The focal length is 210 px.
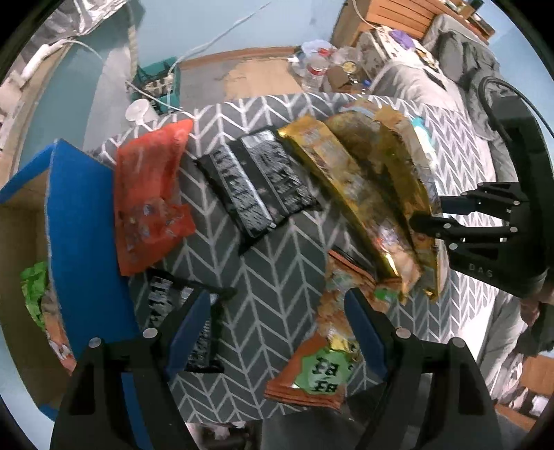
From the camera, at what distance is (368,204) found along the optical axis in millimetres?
190

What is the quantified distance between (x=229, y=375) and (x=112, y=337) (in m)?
0.131

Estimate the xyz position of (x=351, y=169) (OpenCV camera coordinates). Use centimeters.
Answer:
(7.4, -6.2, 19.2)

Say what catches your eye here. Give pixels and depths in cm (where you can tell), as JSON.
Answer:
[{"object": "orange packet", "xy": [332, 346], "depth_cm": 15.6}, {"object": "grey chevron cloth", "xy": [277, 277], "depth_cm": 20.7}, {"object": "red packet", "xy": [149, 194], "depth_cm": 16.6}, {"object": "black packet", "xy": [202, 343]}, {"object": "blue cardboard box", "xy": [80, 222]}, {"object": "grey bed", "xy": [411, 82], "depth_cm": 57.1}]

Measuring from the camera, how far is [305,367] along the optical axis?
164mm

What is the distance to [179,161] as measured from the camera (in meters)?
0.186

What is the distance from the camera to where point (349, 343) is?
14.9 centimetres

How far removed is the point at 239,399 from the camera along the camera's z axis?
19.1 cm

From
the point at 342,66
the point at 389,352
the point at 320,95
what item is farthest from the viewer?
the point at 342,66

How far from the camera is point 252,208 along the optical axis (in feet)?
0.590

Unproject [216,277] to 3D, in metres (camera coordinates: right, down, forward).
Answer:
(-0.058, 0.044, 0.202)

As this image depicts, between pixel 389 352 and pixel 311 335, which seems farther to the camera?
pixel 311 335

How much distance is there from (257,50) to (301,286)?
4.490 ft

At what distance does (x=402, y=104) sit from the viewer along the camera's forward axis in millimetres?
242

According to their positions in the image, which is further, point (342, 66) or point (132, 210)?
point (342, 66)

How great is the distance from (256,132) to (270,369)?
0.817 ft

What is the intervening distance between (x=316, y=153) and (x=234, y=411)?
306mm

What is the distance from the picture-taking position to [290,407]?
0.638 ft
